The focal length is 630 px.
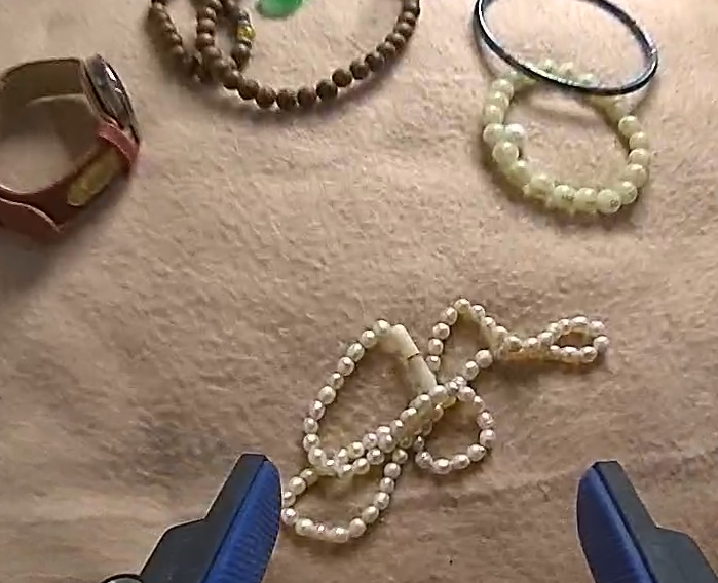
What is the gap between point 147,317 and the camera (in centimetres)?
16.3

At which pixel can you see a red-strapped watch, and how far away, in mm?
(51, 151), 184 mm

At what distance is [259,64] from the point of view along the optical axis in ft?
0.66

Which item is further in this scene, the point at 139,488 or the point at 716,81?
the point at 716,81

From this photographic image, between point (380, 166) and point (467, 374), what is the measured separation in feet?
0.22

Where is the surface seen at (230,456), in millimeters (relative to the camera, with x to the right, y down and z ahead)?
(-32, 40, 150)

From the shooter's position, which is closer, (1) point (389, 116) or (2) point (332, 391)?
(2) point (332, 391)

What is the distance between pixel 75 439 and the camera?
150 mm

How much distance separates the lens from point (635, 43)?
21.7cm

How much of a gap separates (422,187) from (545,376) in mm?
65

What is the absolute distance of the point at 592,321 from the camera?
16.7 centimetres

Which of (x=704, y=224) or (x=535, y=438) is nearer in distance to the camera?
(x=535, y=438)

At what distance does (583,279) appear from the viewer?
17.3cm

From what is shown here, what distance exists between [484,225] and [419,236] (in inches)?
0.77

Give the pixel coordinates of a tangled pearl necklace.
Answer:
[421,418]

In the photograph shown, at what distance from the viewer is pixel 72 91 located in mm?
189

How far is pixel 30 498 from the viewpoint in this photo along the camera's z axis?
0.14m

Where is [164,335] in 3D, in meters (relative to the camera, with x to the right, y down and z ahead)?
(-0.051, 0.011, 0.162)

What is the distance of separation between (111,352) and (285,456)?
54mm
